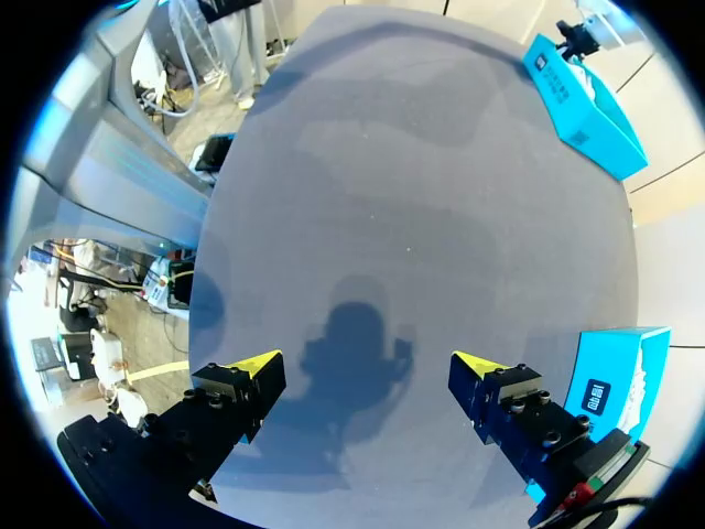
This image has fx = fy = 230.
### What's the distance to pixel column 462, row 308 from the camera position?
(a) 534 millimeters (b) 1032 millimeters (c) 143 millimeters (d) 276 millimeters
(d) 276 millimeters

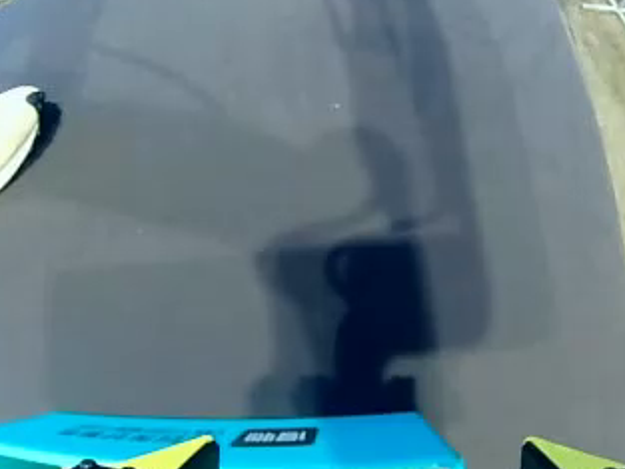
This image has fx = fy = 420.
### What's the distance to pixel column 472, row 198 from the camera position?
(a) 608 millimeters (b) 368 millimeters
(b) 368 millimeters

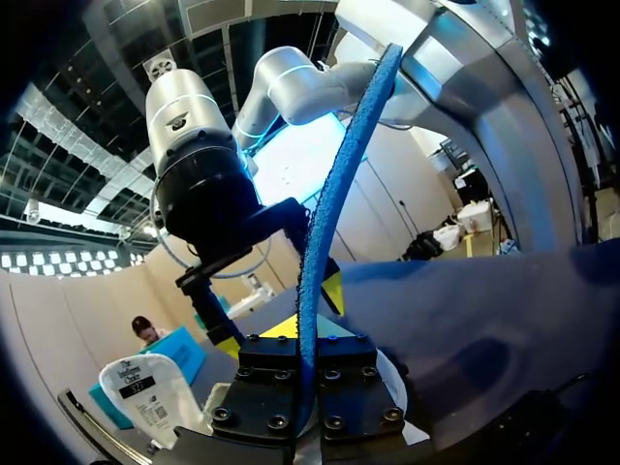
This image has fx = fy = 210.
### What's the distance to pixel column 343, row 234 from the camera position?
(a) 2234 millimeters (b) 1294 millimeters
(a) 2234 millimeters

